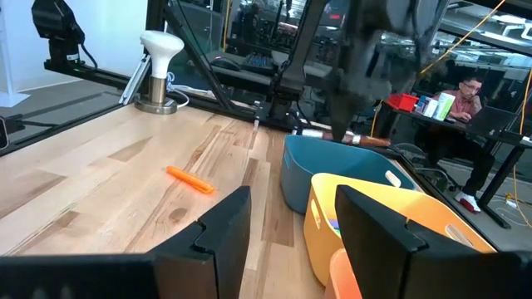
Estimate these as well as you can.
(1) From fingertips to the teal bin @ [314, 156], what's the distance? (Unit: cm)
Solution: about 40cm
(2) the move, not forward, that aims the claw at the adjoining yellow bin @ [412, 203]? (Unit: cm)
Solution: right: 20cm, down: 15cm
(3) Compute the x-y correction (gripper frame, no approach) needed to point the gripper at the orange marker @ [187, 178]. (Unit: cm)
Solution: left: 13cm, down: 13cm
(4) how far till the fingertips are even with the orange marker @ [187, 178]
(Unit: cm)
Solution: about 27cm
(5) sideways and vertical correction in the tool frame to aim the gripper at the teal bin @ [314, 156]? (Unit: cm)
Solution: right: 8cm, down: 13cm
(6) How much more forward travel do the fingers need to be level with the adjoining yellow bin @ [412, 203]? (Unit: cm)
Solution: about 24cm
